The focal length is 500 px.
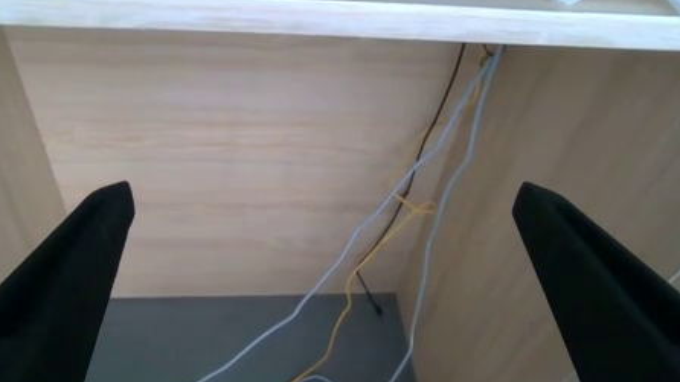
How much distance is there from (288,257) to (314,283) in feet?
0.37

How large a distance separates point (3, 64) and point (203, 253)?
20.48 inches

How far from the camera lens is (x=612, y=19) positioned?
28.5 centimetres

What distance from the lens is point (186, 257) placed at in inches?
41.30

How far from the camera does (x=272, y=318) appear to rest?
1126mm

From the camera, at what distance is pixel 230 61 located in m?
0.76

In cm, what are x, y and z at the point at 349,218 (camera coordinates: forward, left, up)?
(103.1, -1.3, -5.9)

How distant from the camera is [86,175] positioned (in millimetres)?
858

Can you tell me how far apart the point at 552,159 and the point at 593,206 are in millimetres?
89

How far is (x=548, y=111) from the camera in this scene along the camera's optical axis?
0.68 m

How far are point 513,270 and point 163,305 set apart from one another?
757mm

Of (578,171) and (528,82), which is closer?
(578,171)

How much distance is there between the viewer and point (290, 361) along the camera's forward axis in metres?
1.07

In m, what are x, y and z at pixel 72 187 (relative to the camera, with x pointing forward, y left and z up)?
(0.868, 0.486, 0.005)

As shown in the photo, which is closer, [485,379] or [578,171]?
[578,171]

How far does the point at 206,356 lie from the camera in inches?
41.21

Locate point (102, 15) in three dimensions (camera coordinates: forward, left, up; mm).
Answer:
(251, 122, 89)

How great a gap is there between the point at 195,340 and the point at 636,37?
39.23 inches

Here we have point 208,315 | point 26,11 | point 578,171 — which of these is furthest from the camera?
point 208,315

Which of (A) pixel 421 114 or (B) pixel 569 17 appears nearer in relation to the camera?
(B) pixel 569 17

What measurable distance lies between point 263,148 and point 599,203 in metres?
0.52

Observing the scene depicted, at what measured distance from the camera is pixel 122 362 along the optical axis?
39.79 inches

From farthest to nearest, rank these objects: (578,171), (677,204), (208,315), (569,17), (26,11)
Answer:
(208,315) → (578,171) → (677,204) → (569,17) → (26,11)
